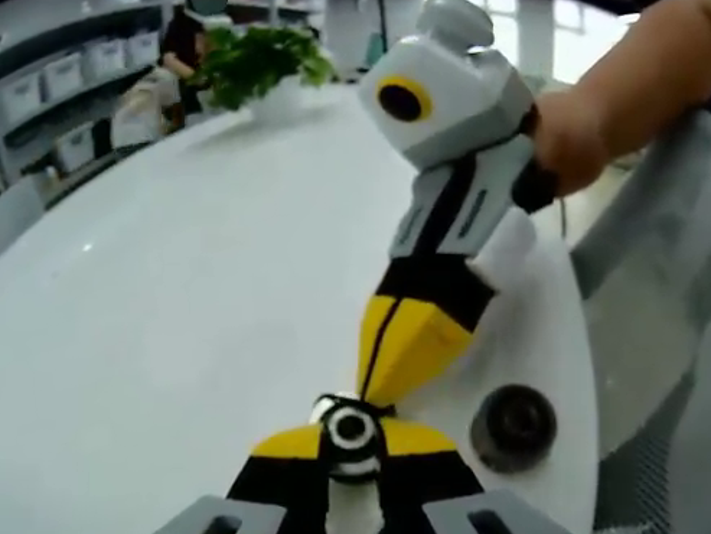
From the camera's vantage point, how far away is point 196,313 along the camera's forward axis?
0.675ft

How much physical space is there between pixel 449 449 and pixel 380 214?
0.241 meters

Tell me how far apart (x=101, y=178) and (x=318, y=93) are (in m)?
0.985

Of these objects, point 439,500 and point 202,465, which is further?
point 202,465

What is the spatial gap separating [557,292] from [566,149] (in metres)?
0.112

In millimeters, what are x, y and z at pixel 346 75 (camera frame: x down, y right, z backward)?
(-1244, -45, -1716)

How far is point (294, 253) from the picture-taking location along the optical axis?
25.6cm

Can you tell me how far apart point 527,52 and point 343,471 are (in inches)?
193.65

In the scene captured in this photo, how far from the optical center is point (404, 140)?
0.152m

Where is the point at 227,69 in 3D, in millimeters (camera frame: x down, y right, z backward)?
(-474, -298, -573)

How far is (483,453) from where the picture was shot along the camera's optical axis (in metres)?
0.110

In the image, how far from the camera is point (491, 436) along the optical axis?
0.360 ft

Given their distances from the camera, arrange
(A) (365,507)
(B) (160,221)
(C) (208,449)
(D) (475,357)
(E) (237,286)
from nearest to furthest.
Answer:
(A) (365,507) → (C) (208,449) → (D) (475,357) → (E) (237,286) → (B) (160,221)

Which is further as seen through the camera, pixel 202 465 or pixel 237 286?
pixel 237 286

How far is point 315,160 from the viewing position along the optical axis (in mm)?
443

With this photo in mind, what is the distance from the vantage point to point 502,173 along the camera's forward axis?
116 millimetres

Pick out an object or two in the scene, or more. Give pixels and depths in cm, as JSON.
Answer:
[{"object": "small metal wheel", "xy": [349, 430], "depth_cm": 11.4}]

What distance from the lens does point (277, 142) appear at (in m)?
0.566
